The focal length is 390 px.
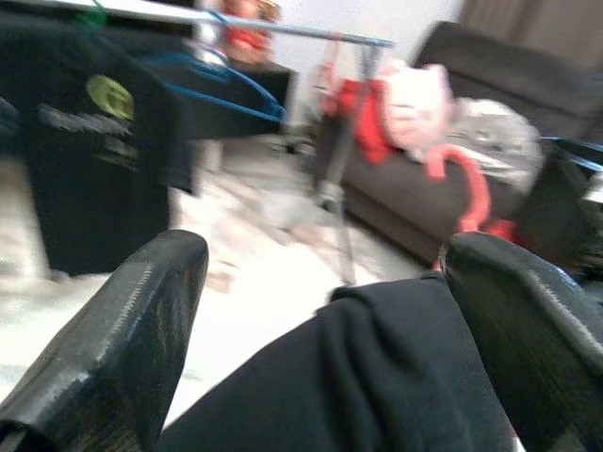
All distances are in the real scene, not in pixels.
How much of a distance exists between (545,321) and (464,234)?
3.7 cm

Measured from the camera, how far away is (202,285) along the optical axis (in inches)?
3.89

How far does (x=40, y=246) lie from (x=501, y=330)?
1.19 m

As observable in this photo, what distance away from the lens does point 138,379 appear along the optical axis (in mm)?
63

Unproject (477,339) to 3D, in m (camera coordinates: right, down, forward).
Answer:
(0.040, 0.026, 0.088)

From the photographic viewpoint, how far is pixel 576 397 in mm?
60

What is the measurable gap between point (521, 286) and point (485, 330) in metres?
0.02

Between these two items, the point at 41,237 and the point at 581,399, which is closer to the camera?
the point at 581,399

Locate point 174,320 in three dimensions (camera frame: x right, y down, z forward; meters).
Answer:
(-0.026, 0.019, 0.076)

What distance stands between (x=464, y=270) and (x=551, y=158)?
1.09 m

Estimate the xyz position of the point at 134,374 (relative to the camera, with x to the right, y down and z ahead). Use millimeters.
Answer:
(-27, 23, 61)

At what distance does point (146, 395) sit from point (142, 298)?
1.7 centimetres

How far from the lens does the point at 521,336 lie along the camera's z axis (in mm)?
71

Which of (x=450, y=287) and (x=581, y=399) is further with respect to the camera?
(x=450, y=287)

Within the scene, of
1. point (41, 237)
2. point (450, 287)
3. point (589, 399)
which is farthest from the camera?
point (41, 237)

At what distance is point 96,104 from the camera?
804 mm

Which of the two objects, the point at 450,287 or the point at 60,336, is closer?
the point at 60,336

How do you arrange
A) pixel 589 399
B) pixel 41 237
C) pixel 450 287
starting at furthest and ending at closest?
1. pixel 41 237
2. pixel 450 287
3. pixel 589 399

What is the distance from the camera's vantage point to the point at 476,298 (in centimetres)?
8.7

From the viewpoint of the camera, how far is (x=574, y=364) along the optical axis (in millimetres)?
60

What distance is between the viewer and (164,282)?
71 millimetres

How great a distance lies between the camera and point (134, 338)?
0.198 feet
